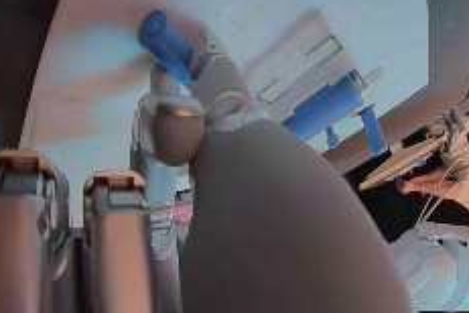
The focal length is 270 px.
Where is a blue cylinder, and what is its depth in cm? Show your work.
Pixel: (159, 33)
Opposite edges: (144, 18), (188, 67)
Size in the image = sqrt((188 - 144)^2 + (67 - 18)^2) = 66 px
Real size: about 2.6 cm
Distance = focal length * real size / size in the image = 270 * 2.6 / 66 = 10.6 cm
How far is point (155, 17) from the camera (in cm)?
10.4
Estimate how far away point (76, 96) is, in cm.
12.6
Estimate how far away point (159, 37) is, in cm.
10.5
